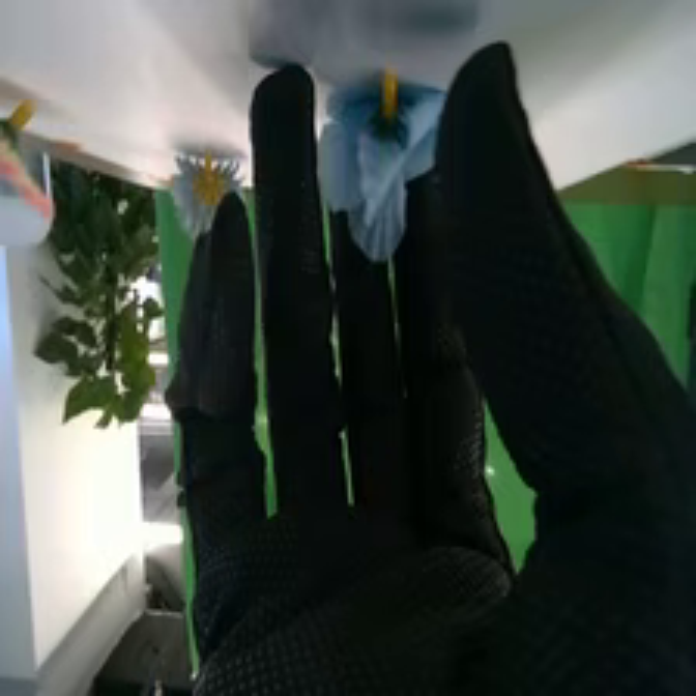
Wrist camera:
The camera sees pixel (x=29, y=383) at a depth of 211.8 cm.
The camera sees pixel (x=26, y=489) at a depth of 209.4 cm.
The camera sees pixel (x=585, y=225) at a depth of 109.6 cm.
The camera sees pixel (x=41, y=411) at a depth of 218.4 cm.
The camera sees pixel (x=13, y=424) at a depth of 205.3 cm.
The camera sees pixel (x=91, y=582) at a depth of 254.5 cm.
